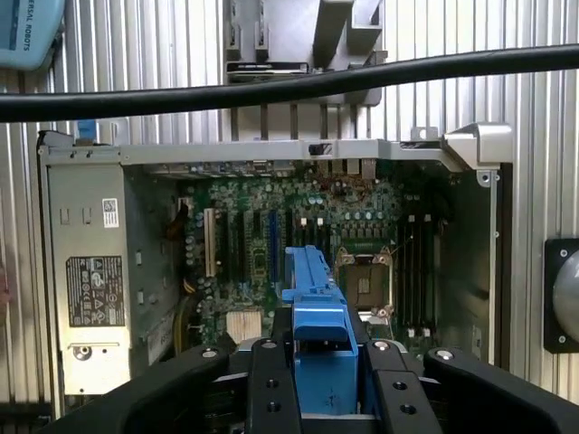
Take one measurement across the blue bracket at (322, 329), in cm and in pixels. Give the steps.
True size: about 2.0 cm
Endpoints: (293, 334), (351, 325)
Apparent size = sqrt((351 - 293)^2 + (334 - 325)^2) = 59 px
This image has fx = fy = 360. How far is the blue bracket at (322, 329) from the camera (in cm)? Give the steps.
Depth = focal length * true size / apparent size = 360 * 2.0 / 59 = 12.2 cm
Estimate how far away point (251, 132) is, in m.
0.473
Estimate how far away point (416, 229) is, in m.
0.462
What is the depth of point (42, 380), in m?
0.498
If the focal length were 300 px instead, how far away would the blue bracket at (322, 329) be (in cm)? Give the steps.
Depth = focal length * true size / apparent size = 300 * 2.0 / 59 = 10.2 cm
